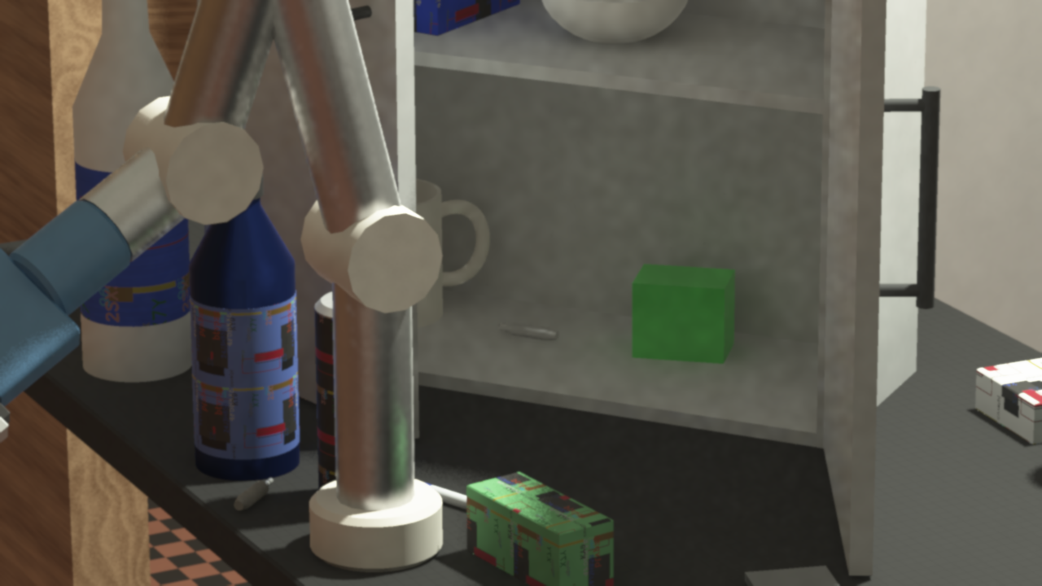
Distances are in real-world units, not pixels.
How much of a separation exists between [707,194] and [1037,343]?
209.0cm

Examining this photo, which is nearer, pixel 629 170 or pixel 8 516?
pixel 629 170

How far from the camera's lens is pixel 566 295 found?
9.441 ft

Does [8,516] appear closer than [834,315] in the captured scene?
No

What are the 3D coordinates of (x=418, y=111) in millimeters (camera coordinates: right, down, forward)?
(-74, -130, 2885)

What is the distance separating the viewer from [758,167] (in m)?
2.783

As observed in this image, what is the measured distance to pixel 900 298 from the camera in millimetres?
2727

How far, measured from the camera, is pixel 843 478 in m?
2.463

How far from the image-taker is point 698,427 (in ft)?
8.769

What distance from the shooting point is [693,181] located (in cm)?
280.7

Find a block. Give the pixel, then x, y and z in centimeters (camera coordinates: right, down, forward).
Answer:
(683, 313), at (11.1, 1.4, 276.0)

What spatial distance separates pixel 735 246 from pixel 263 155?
34.4 cm

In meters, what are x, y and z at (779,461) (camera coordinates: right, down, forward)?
(0.168, 0.109, 2.616)

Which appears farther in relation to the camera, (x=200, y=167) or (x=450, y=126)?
(x=450, y=126)

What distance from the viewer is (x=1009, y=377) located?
2679 mm

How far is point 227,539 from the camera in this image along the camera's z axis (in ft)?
8.268

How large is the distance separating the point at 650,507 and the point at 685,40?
1.138 feet

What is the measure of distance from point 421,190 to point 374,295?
0.488m

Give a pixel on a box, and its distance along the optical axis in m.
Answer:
[538, 533], 2.401 m
